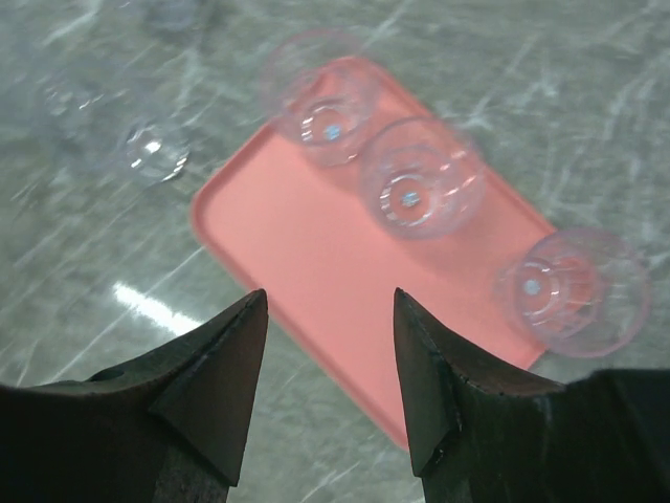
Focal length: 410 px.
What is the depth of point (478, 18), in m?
0.37
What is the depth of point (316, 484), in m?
0.35
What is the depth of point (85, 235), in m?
0.38
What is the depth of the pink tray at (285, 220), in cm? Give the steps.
True size ≈ 28.0 cm
Opposite edges: (269, 126), (491, 352)
Apparent size = sqrt((491 - 269)^2 + (352 - 126)^2) = 317 px
Depth = focal length * true size / apparent size = 410 * 28.0 / 317 = 36.2 cm
